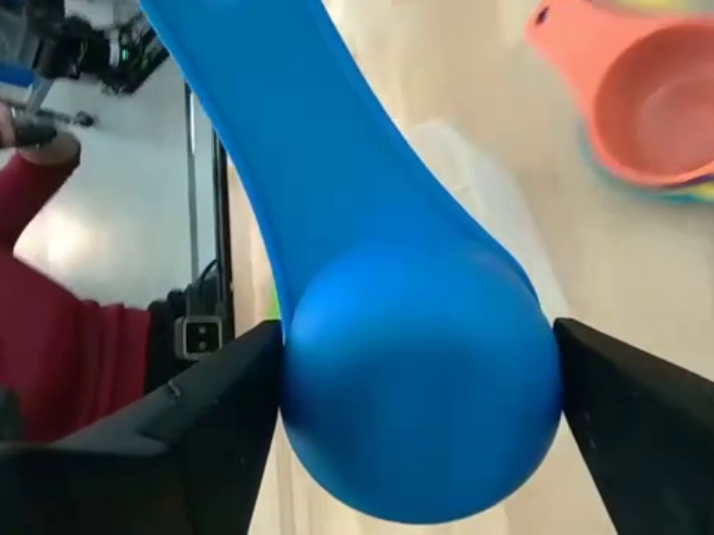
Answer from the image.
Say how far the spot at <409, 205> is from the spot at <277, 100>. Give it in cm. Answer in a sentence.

The spot at <409, 205> and the spot at <277, 100> are 3.3 centimeters apart.

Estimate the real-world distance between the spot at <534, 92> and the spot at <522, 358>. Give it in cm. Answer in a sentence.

The spot at <522, 358> lies at a distance from the spot at <534, 92> of about 28.3 centimeters.

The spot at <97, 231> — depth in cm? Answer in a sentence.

The distance between the lens and the spot at <97, 231> is 268.7 centimeters.

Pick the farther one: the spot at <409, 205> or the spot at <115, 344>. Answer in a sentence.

Comparing the spot at <115, 344> and the spot at <409, 205>, the more distant object is the spot at <115, 344>.

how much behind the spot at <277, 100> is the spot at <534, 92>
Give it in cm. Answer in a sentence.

The extra depth of the spot at <534, 92> over the spot at <277, 100> is 22.1 centimeters.

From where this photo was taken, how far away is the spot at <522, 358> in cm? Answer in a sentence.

The spot at <522, 358> lies at roughly 8.3 centimeters from the camera.

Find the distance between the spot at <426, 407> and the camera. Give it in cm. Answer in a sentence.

Seen from the camera, the spot at <426, 407> lies at a depth of 8.3 centimeters.

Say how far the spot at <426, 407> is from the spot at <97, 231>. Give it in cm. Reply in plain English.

Straight-line distance, the spot at <426, 407> to the spot at <97, 231>: 298.3 centimeters.

